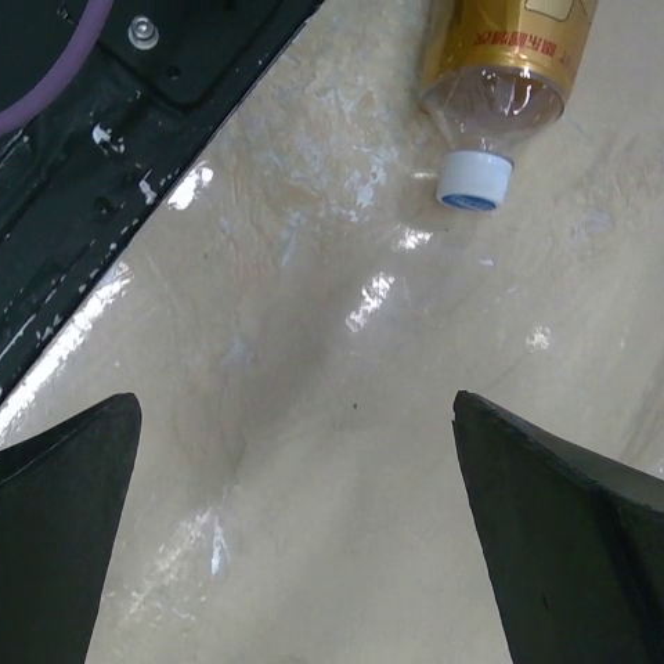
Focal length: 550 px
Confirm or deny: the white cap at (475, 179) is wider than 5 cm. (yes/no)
no

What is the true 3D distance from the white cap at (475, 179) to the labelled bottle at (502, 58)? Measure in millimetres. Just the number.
47

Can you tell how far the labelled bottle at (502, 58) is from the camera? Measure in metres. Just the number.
0.212

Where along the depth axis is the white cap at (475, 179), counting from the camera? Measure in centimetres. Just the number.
23.1

